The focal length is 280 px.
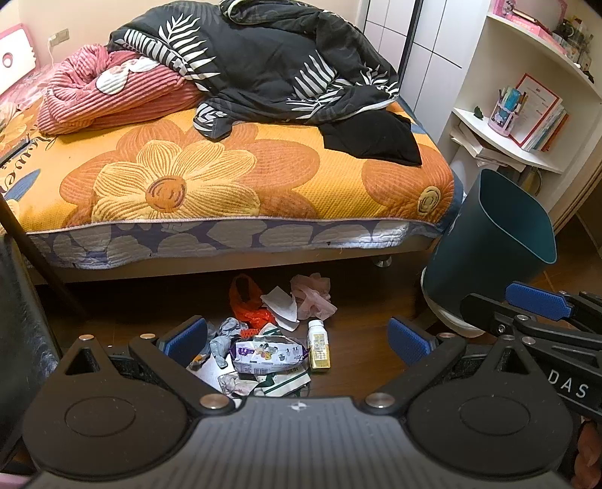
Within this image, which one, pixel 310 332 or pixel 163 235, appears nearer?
pixel 163 235

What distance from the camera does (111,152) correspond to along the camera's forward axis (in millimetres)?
493

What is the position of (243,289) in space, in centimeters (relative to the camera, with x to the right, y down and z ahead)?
(-15.5, 10.9, 78.6)

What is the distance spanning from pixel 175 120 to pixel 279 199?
35.5 cm

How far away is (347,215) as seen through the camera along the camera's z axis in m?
0.54

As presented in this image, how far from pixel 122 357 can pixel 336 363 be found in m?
0.69

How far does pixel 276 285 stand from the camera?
814mm

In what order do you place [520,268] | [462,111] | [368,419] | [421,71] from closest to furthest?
[368,419], [520,268], [462,111], [421,71]

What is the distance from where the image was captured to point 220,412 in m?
0.06

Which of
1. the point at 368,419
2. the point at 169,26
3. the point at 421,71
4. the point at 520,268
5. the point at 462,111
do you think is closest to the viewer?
the point at 368,419

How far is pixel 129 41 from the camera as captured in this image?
47.7 centimetres

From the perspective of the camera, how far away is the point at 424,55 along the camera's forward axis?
948 mm

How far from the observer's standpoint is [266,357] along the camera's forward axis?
1.961 ft

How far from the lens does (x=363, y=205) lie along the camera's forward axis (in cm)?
53.8

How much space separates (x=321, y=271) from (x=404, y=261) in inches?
11.75

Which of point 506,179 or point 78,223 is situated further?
point 506,179

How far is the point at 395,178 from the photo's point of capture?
1.792ft

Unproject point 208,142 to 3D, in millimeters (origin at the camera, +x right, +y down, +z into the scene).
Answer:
(-191, -231, 549)

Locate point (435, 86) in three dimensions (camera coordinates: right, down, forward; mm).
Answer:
(579, -696, 944)

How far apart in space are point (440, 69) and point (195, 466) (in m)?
1.31

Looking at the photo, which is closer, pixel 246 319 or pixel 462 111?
pixel 246 319

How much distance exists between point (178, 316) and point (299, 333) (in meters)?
0.34

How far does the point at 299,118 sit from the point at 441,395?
2.137 ft
